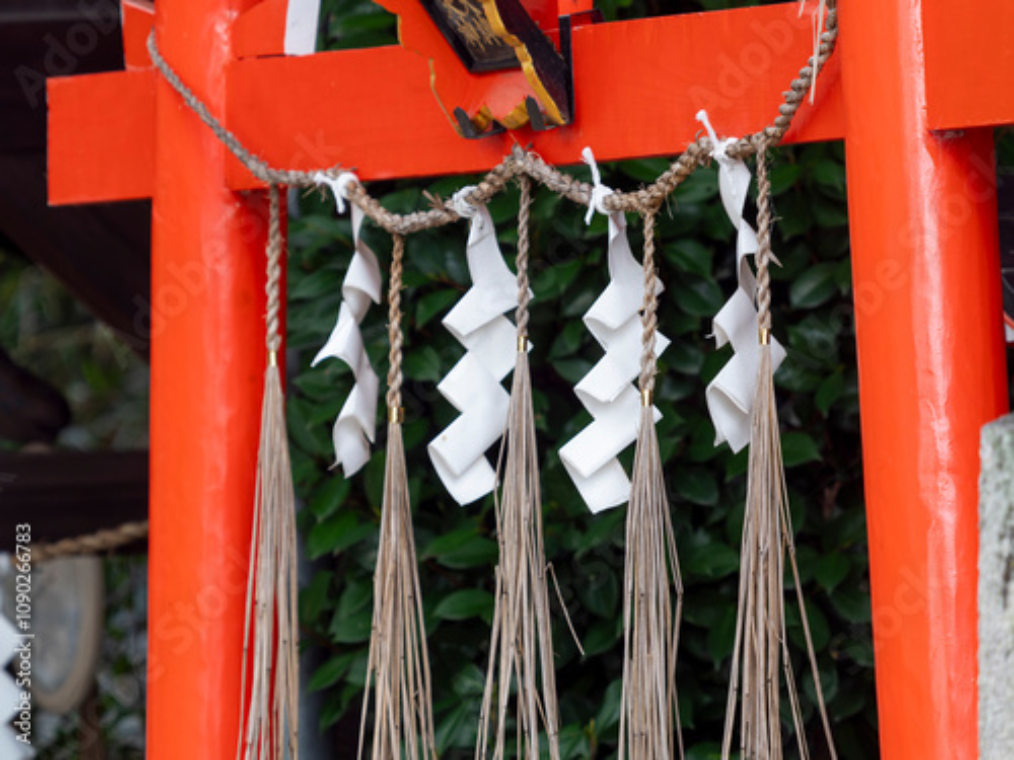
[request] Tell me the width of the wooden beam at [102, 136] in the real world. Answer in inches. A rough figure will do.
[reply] around 4 in
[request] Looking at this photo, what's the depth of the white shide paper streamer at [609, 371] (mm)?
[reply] around 1542 mm
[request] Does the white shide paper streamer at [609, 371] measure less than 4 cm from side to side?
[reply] no
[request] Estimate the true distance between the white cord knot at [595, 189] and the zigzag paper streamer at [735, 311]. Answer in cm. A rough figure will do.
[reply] around 16 cm
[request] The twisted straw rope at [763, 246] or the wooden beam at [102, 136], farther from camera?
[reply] the wooden beam
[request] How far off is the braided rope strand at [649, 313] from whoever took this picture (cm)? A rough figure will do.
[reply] around 150 cm
